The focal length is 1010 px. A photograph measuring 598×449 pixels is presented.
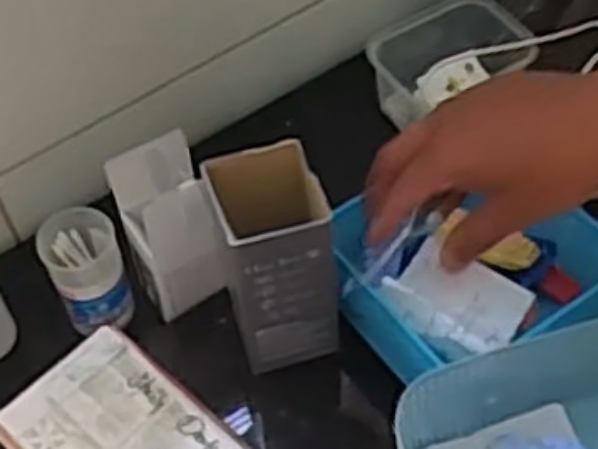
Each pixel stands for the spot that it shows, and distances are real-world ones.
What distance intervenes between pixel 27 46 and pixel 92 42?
0.160ft

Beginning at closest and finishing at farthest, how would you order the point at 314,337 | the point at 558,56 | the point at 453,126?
1. the point at 453,126
2. the point at 314,337
3. the point at 558,56

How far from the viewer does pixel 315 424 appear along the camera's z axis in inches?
23.21

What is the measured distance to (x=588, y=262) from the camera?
0.597 m

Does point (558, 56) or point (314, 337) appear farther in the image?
point (558, 56)

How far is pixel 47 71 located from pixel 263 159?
0.281m

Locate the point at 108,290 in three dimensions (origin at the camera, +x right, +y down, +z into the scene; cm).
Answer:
(-11.8, 4.1, 62.0)

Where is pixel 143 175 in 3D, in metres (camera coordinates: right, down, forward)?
(-0.093, -0.029, 0.603)

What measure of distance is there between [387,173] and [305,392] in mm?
145

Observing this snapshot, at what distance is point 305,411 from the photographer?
59.5cm

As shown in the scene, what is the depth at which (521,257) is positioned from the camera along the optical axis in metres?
0.606

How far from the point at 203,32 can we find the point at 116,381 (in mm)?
307

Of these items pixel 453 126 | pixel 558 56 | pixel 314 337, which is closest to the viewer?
pixel 453 126

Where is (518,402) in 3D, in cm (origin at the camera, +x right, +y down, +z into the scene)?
(12.3, 10.0, 56.8)

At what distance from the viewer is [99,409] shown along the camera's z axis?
0.585 metres

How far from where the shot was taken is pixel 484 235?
54.6 centimetres

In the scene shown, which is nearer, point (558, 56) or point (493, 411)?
point (493, 411)

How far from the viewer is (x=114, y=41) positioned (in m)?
0.763

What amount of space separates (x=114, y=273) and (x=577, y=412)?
0.291 m

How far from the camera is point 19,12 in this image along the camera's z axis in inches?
28.71

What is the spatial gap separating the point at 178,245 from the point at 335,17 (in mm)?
283

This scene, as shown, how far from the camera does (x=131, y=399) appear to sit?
588mm

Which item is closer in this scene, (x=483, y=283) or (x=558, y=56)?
(x=483, y=283)
